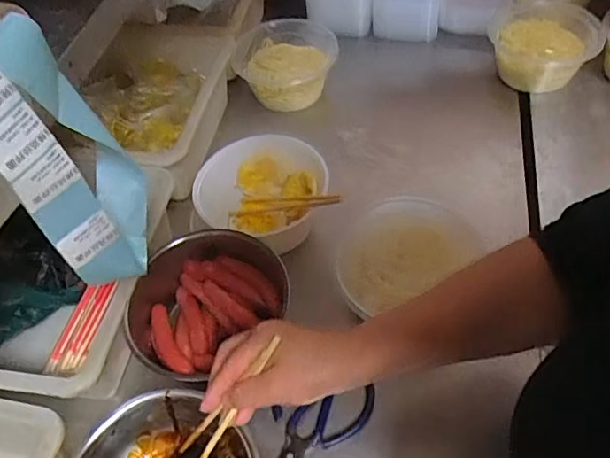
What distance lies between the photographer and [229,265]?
2.044ft

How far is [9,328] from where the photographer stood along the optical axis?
59.9 cm

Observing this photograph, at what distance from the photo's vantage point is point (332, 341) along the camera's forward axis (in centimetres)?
41.4

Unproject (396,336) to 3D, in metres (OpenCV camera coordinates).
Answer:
(0.072, 0.084, 0.414)

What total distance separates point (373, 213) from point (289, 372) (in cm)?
26.6

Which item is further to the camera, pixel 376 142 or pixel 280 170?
pixel 376 142

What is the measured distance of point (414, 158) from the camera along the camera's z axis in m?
0.779

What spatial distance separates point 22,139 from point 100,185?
0.426 ft

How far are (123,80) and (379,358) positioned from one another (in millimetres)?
668

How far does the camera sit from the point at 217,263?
2.038 feet

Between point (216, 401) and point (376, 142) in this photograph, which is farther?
point (376, 142)

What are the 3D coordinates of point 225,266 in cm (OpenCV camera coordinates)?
(-9.4, 4.4, 62.2)

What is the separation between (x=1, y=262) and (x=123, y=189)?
21.0cm

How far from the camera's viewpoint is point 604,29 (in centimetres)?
80.6

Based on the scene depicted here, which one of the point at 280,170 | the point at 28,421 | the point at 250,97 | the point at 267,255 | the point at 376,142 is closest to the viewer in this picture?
the point at 28,421

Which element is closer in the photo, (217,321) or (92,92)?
(217,321)

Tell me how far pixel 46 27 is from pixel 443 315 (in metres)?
0.447

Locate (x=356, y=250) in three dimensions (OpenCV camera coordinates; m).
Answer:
(0.059, 0.024, 0.607)

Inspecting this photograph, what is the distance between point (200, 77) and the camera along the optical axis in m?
0.819

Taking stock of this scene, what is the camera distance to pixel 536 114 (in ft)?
2.648

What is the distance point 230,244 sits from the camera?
24.11 inches

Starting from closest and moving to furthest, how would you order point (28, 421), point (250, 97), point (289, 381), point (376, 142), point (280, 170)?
point (289, 381) < point (28, 421) < point (280, 170) < point (376, 142) < point (250, 97)

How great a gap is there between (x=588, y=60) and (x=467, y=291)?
54.9 centimetres
